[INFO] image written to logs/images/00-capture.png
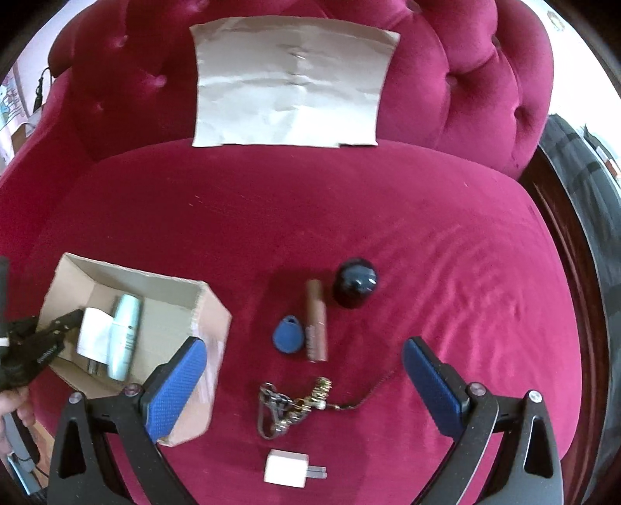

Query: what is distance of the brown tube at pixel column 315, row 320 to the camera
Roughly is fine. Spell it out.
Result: two hundred three millimetres
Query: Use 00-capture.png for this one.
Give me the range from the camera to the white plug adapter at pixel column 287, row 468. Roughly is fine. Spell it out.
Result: one hundred thirty-four millimetres
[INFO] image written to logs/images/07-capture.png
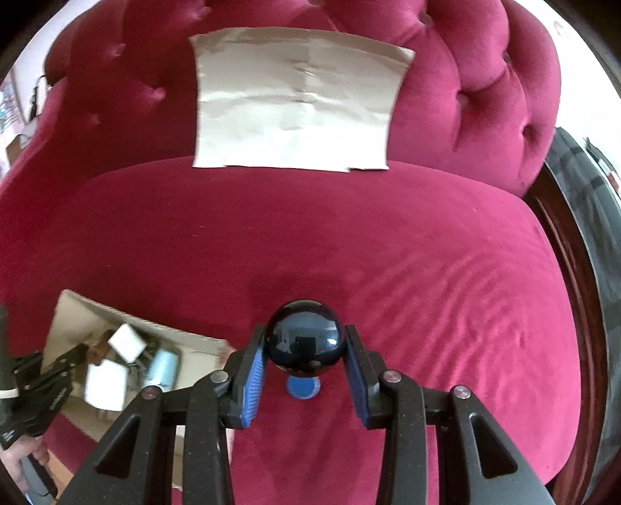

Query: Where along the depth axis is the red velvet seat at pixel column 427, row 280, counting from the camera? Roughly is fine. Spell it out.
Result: two hundred forty-six millimetres
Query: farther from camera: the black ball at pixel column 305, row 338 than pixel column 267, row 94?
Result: nope
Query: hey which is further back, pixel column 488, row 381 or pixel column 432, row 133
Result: pixel column 432, row 133
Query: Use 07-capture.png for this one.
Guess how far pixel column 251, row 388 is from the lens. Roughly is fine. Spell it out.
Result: seventy-five millimetres
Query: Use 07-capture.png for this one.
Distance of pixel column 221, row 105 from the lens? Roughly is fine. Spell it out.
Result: two hundred ninety-three millimetres
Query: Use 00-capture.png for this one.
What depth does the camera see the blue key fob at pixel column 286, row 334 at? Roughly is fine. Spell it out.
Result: two hundred eight millimetres
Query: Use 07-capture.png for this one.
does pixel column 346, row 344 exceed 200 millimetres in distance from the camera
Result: nope
